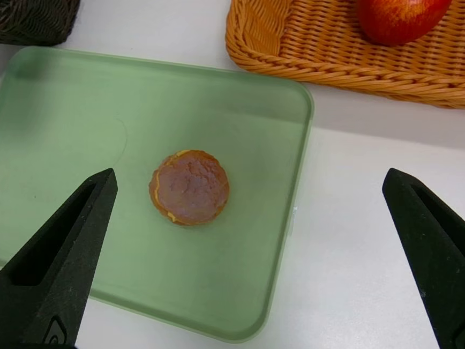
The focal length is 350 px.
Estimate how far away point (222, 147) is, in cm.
37.4
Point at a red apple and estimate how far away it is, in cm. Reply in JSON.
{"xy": [395, 20], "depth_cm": 29.3}
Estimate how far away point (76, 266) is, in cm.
8.4
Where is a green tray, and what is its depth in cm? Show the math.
Position in the image: (95, 111)
Endpoints: (102, 300), (163, 63)
Span in pixels = √((163 - 102)² + (300 - 63)²) = 245 px
Real span ≈ 27.5 cm
Depth = focal length × real span / span in pixels = 350 × 27.5 / 245 = 39.3 cm
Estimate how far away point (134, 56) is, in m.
0.418
